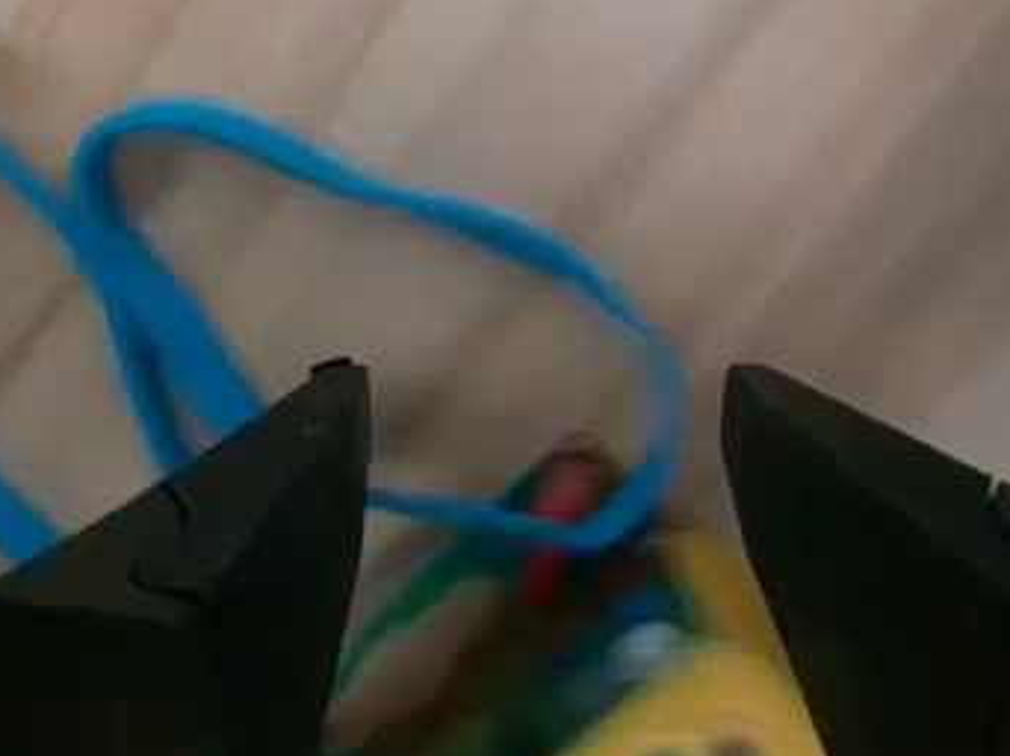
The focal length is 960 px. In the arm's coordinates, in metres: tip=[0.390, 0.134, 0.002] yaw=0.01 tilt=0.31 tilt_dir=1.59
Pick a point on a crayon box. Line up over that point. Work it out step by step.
Crayon box: at (651, 668)
Spot straight below the gripper: (551, 408)
Error right in the picture ≈ 0.009 m
Error up in the picture ≈ -0.022 m
Picture right, in the arm's axes = (cos(yaw), sin(yaw)) = (cos(0.01), sin(0.01)) = (1.000, 0.010)
Picture up, in the arm's axes = (-sin(yaw), cos(yaw)) = (-0.010, 1.000)
Move = error right × picture right + error up × picture up = 0.009 × (1.000, 0.010) + (-0.022) × (-0.010, 1.000) = (0.009, -0.022) m
Target = tip + move = (0.390, 0.134) + (0.009, -0.022) = (0.399, 0.112) m
Distance to move = √(0.009² + (-0.022)²) = 0.024 m
Lined up to begin with (within 0.02 m)? 0.024 ≥ 0.02, so no
